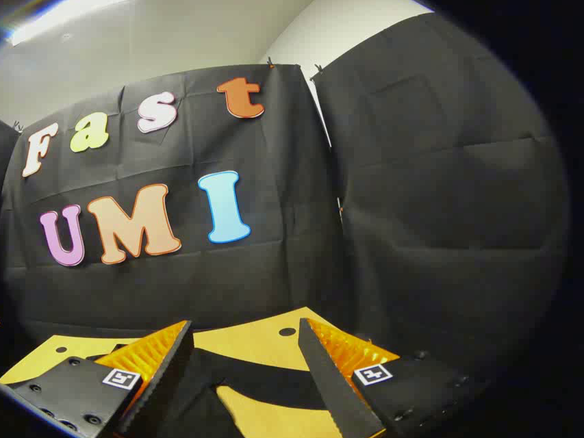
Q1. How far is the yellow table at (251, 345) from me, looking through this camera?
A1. 559 mm

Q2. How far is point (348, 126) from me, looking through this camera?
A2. 935 mm

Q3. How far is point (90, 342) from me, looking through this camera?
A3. 449 mm

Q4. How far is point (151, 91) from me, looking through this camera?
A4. 773 mm

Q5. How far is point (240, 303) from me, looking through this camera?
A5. 781 mm

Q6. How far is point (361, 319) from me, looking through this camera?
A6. 959 mm

